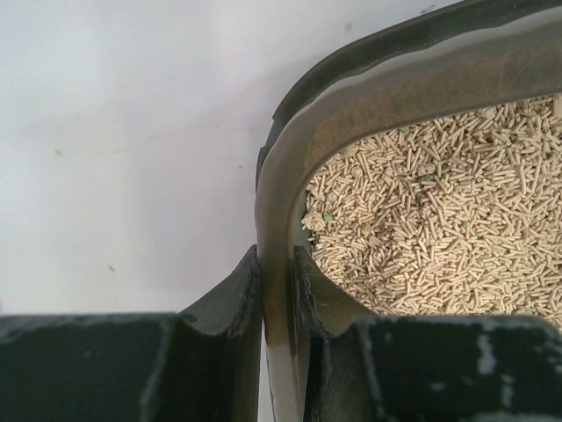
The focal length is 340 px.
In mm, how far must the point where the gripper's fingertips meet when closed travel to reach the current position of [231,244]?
103

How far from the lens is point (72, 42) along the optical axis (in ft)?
0.852

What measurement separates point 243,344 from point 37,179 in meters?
0.333

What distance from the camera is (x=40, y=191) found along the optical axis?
0.312 metres

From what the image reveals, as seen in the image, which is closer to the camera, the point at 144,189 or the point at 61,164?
the point at 144,189

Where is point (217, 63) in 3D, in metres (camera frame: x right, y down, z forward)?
(-0.043, -0.095, 0.219)

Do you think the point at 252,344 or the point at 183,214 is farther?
the point at 183,214

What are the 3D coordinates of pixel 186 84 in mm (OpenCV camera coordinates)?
(-66, -86, 231)

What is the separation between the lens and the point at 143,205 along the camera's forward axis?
0.881 feet

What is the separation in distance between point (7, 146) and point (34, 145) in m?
0.039

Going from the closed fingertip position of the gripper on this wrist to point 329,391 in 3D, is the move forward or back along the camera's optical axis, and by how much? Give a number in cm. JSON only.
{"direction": "back", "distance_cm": 9.4}

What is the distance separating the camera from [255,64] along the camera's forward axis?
210 mm

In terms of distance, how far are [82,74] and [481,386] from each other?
1.036 feet

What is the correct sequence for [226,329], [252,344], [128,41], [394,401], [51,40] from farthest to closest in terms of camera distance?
[51,40] > [128,41] > [252,344] > [226,329] > [394,401]

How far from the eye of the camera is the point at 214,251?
252 millimetres

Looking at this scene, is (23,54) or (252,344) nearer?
(252,344)

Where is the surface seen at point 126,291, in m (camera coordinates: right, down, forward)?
(-0.138, 0.070, 0.298)

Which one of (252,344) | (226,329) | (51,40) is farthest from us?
(51,40)

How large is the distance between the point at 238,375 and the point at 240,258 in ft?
0.614

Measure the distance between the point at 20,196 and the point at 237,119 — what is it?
0.822 feet

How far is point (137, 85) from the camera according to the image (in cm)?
24.6

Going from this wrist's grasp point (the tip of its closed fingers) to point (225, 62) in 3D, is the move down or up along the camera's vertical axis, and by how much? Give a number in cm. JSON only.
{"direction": "up", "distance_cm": 11.3}

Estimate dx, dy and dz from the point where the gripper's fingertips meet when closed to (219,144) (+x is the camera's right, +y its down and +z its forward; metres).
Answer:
(-0.041, -0.064, 0.082)

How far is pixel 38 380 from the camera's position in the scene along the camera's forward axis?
0.031 meters

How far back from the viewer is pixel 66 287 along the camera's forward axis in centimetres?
33.0

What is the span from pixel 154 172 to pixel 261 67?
11.4 centimetres

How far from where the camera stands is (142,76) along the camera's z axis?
0.242 m
